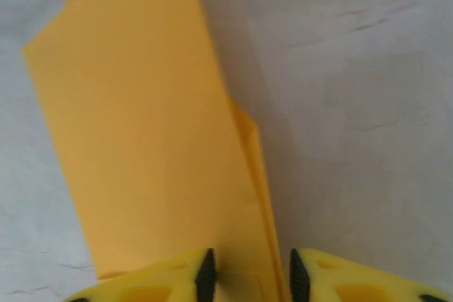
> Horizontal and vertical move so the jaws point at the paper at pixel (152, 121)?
Left by 3.5 cm and up by 3.2 cm.
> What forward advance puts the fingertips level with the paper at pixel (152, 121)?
About 3.5 cm.
